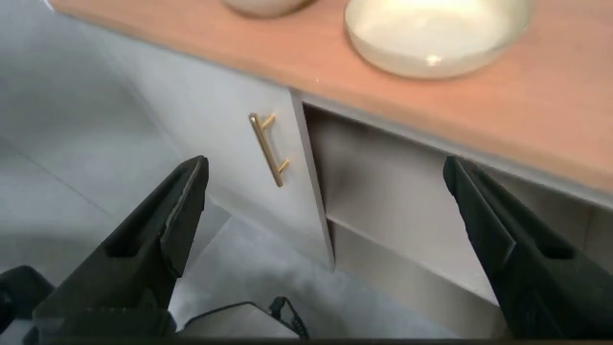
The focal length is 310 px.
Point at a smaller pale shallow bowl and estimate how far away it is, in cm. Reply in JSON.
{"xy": [426, 38], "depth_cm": 28.8}
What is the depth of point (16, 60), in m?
0.463
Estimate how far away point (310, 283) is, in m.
0.921
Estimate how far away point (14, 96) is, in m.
0.477
